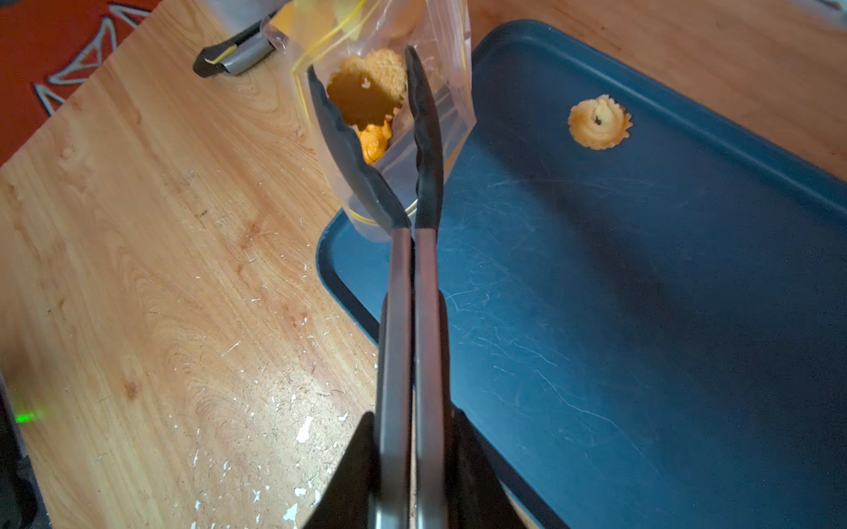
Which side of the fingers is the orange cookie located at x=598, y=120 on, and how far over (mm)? Right by 138 mm
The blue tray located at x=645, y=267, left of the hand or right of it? Right
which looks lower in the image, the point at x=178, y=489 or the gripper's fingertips The point at x=178, y=489
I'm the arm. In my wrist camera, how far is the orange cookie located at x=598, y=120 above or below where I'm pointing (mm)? Up by 75 mm
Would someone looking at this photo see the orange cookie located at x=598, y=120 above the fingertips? Yes
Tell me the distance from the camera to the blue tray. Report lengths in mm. 203 mm
